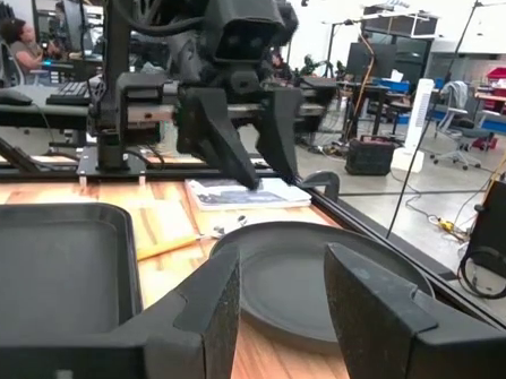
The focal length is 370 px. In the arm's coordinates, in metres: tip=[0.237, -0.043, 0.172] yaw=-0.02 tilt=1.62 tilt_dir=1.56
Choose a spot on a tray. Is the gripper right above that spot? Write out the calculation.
Tray: pixel (19, 270)
Spot straight below the gripper: below the image
Offset right in the image ≈ -0.255 m
Offset up in the image ≈ 0.268 m
Image right, in the arm's axes = (cos(yaw), sin(yaw)) = (cos(-0.02), sin(-0.02)) = (1.000, -0.020)
Image up, in the arm's axes = (-sin(yaw), cos(yaw)) = (0.020, 1.000)
Move = offset right × image right + offset up × image up = -0.255 × (1.000, -0.020) + 0.268 × (0.020, 1.000) = (-0.250, 0.273) m
New position = tip + move = (0.237, -0.043) + (-0.250, 0.273) = (-0.013, 0.230) m
Distance to move = √((-0.250)² + 0.273²) = 0.370 m
Lined up (within 0.02 m)? 0.370 ≥ 0.02, so no
